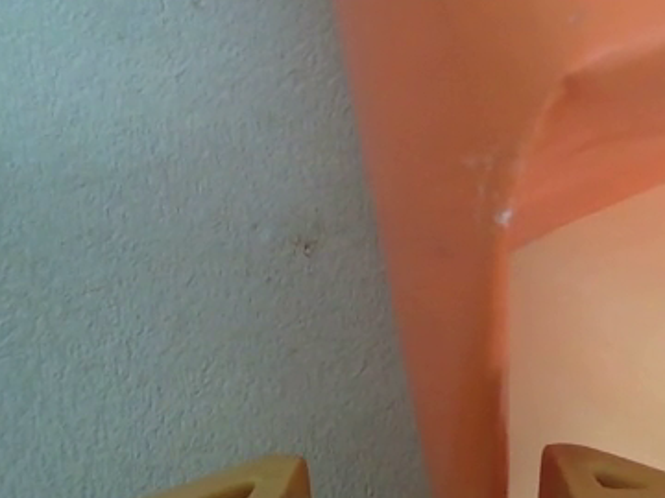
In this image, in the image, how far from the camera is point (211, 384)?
0.371ft

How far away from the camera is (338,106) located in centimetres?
11.8

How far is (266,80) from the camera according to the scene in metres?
0.117

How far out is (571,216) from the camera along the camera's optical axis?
0.118 meters

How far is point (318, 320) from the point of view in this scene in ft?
0.378

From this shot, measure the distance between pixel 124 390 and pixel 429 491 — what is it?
0.050 meters

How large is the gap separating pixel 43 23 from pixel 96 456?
2.60 inches

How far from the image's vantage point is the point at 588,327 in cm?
11.9

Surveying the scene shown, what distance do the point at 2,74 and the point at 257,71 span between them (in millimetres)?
38

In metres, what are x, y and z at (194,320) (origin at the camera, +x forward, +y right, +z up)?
(0.114, -0.021, -0.011)

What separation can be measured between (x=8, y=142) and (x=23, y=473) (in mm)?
48

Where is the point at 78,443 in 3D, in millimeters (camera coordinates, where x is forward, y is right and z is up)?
(111, -37, -28)

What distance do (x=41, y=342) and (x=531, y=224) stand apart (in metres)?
0.077

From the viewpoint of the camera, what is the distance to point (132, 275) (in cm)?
11.3

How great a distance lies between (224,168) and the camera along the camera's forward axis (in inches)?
4.54

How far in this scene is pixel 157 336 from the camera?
11.3cm

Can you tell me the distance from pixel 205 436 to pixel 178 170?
0.041m

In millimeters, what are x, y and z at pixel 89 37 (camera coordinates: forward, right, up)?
(115, -37, 33)
